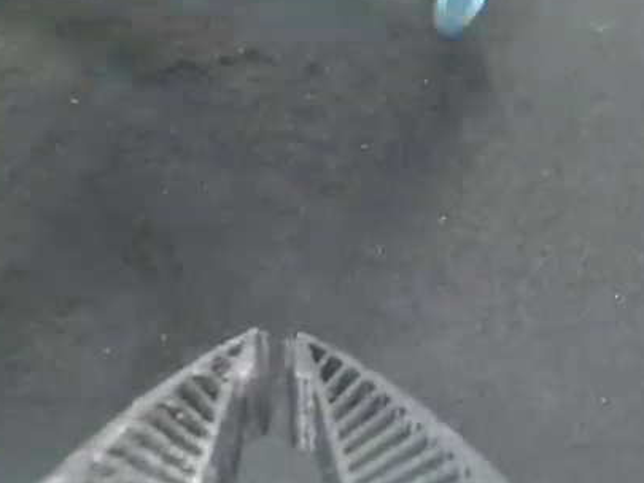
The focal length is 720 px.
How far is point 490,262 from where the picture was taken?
Roughly 211 mm.
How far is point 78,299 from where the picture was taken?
Roughly 189 mm.
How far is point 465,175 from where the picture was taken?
Roughly 219 mm.
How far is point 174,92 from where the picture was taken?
Roughly 212 mm.
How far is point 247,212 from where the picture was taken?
Roughly 204 mm.
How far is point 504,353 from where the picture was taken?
Roughly 203 mm.
